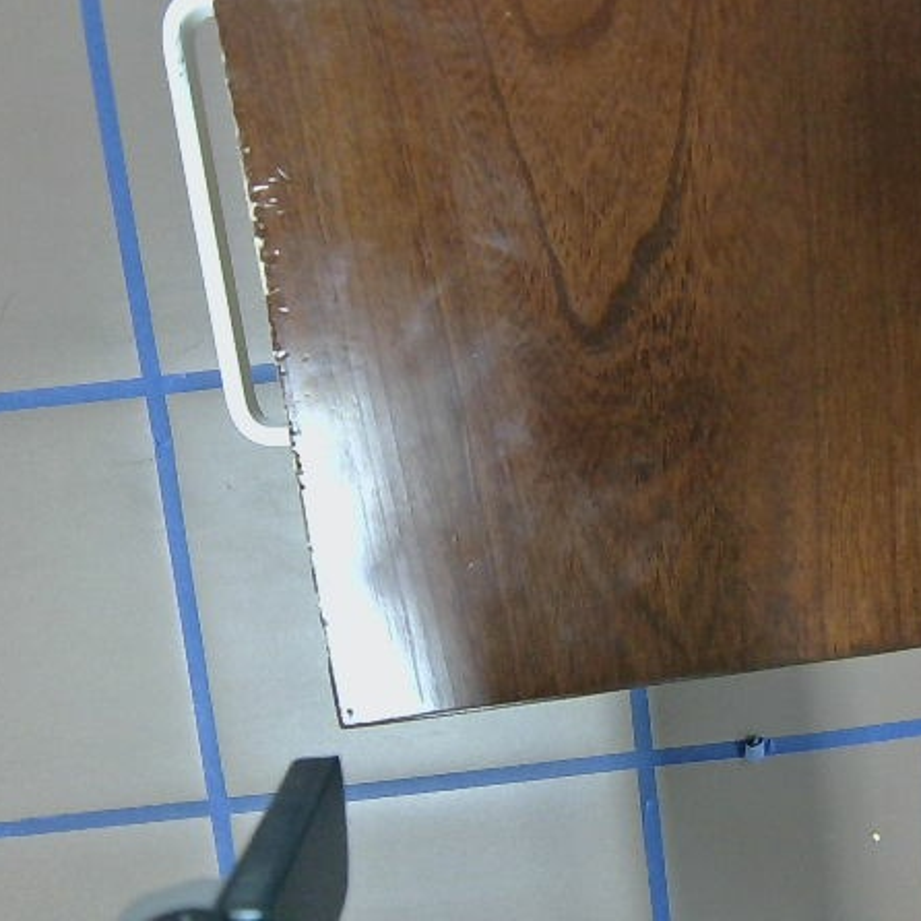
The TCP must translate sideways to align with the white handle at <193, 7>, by 14.2 cm to the left.
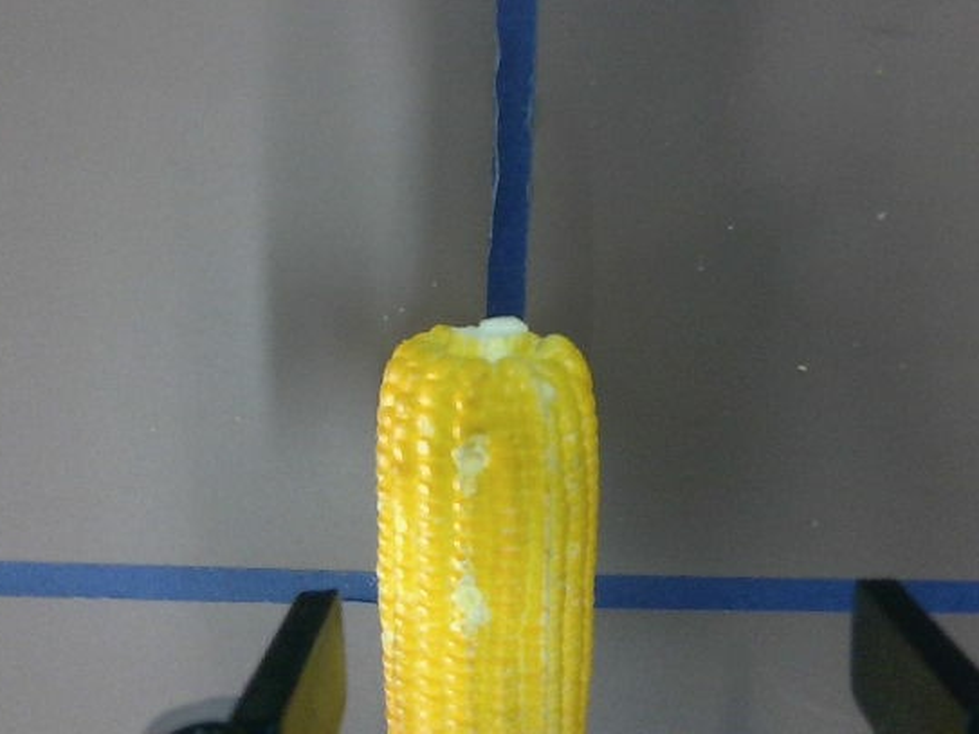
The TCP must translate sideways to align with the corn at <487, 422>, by 2.0 cm to the left.
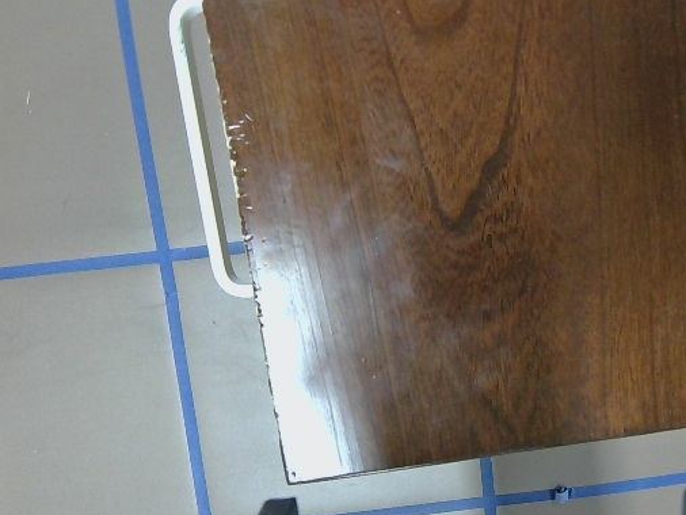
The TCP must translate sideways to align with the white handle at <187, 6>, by 14.7 cm to the left.
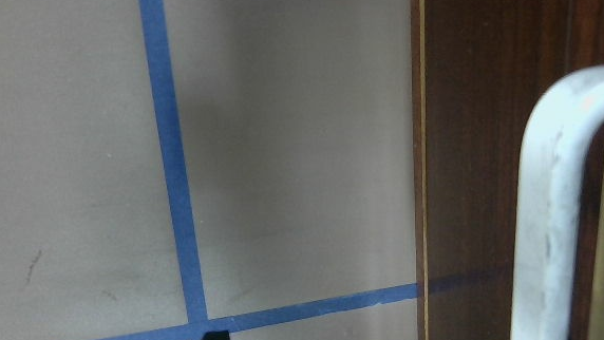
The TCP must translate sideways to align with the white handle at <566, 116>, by 3.5 cm to the right.
